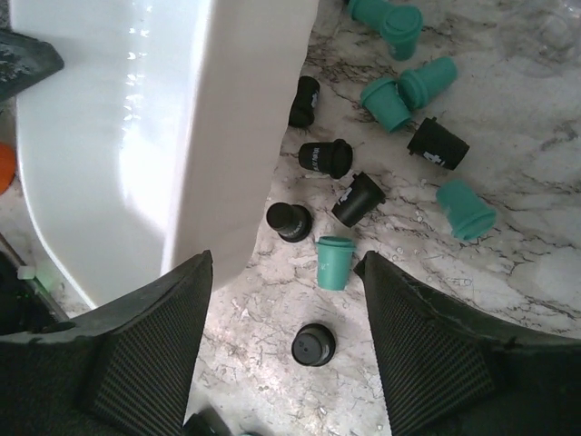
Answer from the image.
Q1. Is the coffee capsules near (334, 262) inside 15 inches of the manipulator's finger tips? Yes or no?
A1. yes

